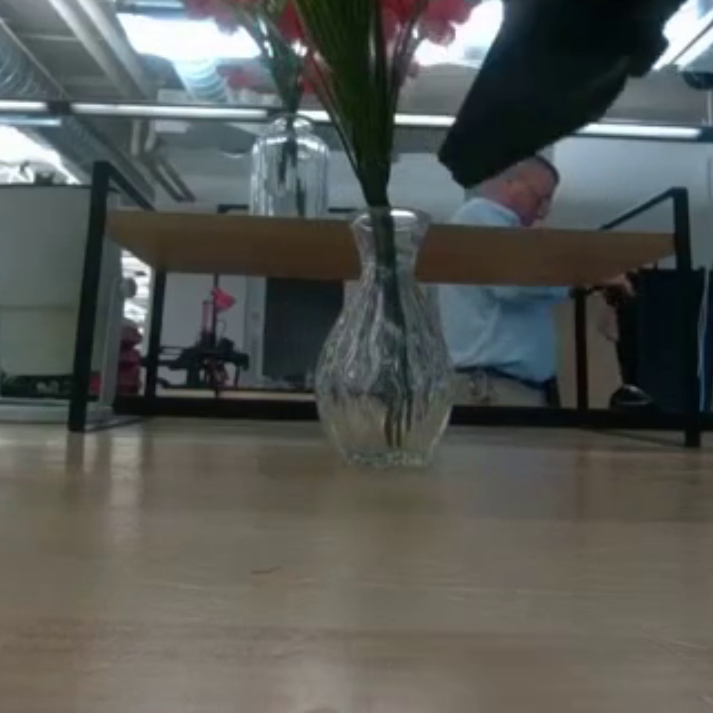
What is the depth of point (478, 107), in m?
0.279
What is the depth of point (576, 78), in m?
0.262
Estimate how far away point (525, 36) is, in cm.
27.0
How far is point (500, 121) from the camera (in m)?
0.277
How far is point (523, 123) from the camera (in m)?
0.274
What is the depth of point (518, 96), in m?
0.273
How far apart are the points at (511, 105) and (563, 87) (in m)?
0.020
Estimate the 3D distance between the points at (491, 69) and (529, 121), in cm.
2.4
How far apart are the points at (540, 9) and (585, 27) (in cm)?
2.3
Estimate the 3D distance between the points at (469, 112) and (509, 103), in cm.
1.6
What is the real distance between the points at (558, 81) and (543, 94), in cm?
0.7
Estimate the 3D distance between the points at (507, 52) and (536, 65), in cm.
1.2
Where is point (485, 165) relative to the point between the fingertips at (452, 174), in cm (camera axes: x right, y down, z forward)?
1.9, -0.9, 2.3
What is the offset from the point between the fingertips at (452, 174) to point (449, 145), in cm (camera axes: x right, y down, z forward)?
-0.5, -0.5, -3.2
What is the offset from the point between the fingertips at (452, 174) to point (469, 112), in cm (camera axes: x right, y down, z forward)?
0.2, -1.7, -3.9
